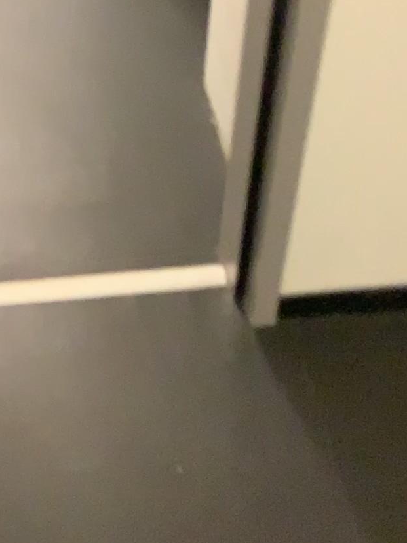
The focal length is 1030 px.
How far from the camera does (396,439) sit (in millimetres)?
1364

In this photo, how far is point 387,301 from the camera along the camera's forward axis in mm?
1509

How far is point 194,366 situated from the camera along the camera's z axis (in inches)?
56.0

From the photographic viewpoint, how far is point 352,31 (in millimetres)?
1135

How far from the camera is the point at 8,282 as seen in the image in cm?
149

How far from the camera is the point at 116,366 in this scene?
1.41 m

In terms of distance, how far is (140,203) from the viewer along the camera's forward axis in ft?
5.35

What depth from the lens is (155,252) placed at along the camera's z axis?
5.13ft

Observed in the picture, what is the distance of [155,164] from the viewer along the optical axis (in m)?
1.69
